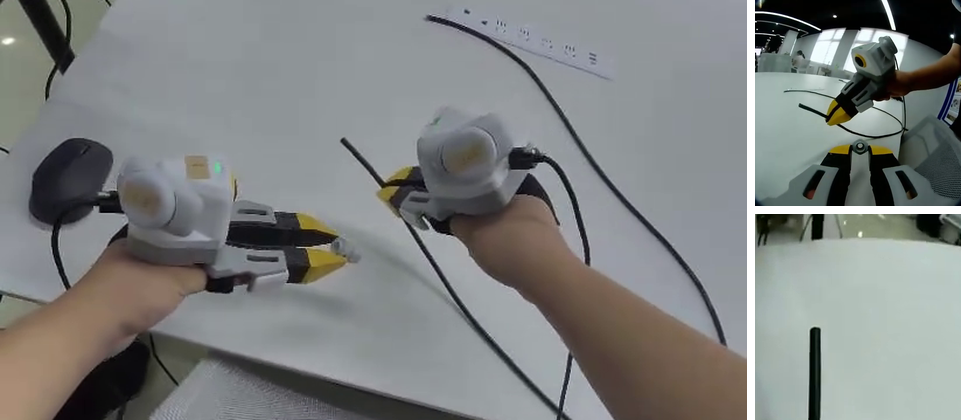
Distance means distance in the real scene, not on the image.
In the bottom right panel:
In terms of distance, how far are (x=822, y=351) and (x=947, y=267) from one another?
43.1 centimetres

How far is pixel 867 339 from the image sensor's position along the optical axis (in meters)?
0.28

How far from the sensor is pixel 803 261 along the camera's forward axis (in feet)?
1.24

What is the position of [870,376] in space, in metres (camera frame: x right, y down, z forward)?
(0.015, 0.066, 0.238)

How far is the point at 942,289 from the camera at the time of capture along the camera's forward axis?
0.43 metres

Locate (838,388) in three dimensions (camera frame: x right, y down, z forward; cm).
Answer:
(-1.9, 7.4, 21.7)

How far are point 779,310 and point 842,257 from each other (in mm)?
195

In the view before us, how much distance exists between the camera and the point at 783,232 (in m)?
2.10

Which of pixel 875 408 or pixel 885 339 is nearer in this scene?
pixel 875 408

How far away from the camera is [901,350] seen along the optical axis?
27.9 cm

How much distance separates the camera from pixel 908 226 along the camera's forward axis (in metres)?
3.27

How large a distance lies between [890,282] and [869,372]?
0.662ft

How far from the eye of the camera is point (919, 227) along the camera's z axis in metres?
3.27

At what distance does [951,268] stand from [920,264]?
0.360 feet

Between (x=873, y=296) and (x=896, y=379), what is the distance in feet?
0.48

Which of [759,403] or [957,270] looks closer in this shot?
[759,403]

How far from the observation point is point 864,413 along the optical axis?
204mm

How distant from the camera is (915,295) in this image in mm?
382

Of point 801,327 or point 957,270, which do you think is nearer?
point 801,327

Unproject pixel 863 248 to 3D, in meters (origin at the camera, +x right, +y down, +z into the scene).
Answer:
(0.017, -0.153, 0.471)

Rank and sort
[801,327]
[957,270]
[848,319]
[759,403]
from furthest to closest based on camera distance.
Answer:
[957,270] → [848,319] → [801,327] → [759,403]

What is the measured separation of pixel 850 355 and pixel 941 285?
292 mm

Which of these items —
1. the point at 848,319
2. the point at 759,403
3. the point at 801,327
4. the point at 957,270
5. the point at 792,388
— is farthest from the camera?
the point at 957,270
